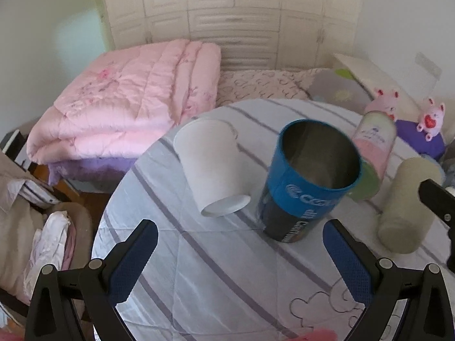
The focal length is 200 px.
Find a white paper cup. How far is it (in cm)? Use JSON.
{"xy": [211, 164], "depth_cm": 18.3}
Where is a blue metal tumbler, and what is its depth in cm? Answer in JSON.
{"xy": [308, 184], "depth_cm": 11.2}
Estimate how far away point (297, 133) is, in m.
0.151
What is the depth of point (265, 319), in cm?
13.9
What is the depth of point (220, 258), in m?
0.180
